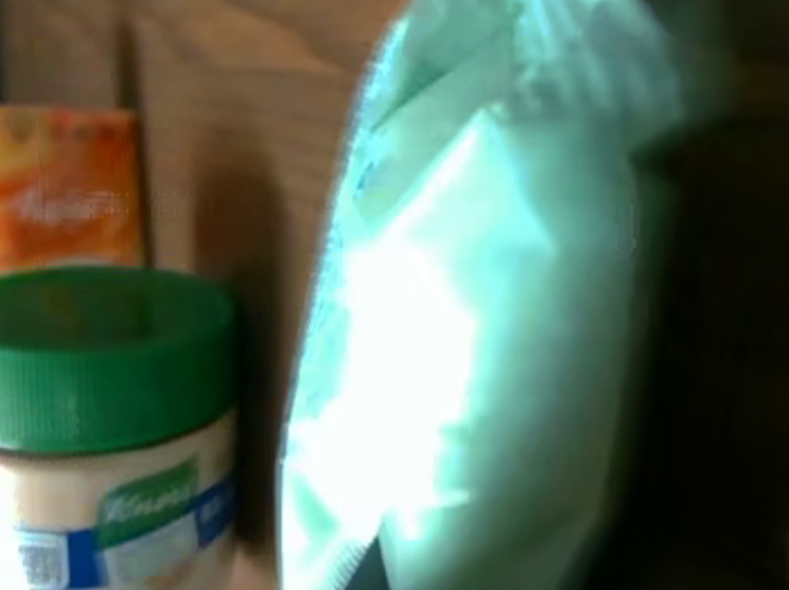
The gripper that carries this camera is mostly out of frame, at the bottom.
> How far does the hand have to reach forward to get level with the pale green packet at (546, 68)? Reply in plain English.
Looks like 0.3 inches.
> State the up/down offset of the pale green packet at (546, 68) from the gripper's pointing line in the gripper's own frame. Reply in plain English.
Estimate: 2.4 inches up.
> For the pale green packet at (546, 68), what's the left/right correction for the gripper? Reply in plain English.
Roughly 0.4 inches right.
